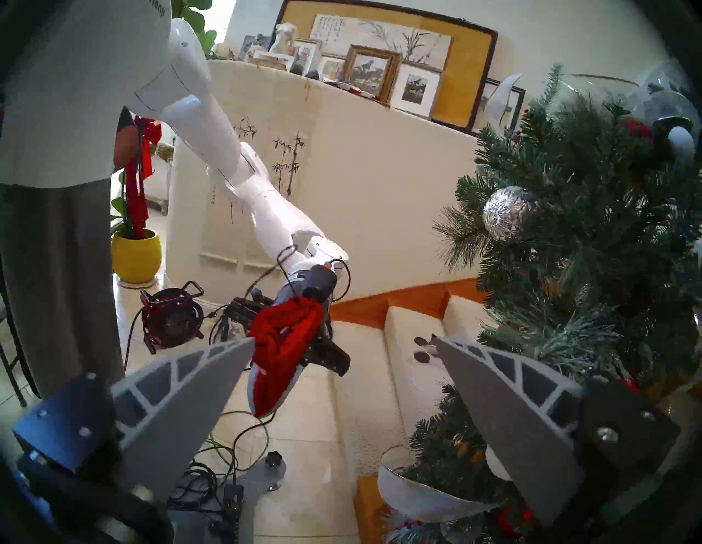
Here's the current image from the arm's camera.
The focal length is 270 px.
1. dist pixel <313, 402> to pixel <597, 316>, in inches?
53.6
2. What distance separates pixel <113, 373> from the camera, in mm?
275
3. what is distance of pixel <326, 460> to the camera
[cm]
105.5
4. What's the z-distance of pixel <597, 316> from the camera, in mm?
205
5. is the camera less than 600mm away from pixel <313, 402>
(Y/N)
N
